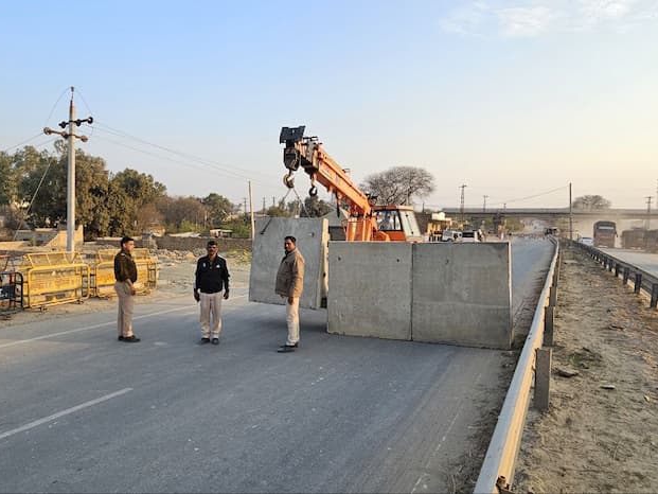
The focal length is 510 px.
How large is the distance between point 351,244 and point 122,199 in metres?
40.5

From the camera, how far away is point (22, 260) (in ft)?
39.4

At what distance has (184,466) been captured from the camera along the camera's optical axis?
408 centimetres

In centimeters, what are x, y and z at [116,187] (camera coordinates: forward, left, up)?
(4480, 1915, 538)

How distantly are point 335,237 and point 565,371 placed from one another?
27.3ft

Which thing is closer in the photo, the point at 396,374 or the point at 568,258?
the point at 396,374

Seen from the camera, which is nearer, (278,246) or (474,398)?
(474,398)

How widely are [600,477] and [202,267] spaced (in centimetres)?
646

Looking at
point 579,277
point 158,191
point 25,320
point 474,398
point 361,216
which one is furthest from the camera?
point 158,191

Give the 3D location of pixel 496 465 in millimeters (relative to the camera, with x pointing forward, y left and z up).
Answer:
(2762, -874, -1149)

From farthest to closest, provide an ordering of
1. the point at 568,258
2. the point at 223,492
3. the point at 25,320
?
1. the point at 568,258
2. the point at 25,320
3. the point at 223,492

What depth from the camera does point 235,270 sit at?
24425mm

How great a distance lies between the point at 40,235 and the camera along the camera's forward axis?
34778 millimetres

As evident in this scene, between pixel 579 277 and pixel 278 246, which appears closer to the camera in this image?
pixel 278 246

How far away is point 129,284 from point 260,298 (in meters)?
2.92

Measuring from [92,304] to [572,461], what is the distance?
1153 centimetres

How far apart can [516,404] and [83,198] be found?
44.1 meters

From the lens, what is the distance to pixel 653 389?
679 centimetres

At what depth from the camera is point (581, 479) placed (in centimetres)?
415

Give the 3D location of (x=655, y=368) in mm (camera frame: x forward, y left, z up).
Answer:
(7934, -4798, -1792)

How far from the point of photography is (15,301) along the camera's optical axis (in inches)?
437

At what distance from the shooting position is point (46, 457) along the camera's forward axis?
13.6 feet

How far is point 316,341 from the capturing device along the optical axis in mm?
9061
